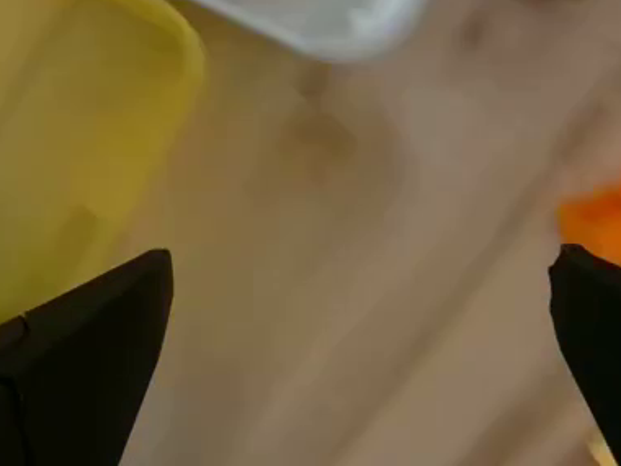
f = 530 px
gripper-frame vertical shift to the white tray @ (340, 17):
42 mm up
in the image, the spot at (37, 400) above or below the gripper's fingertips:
below
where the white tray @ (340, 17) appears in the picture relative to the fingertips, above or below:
above
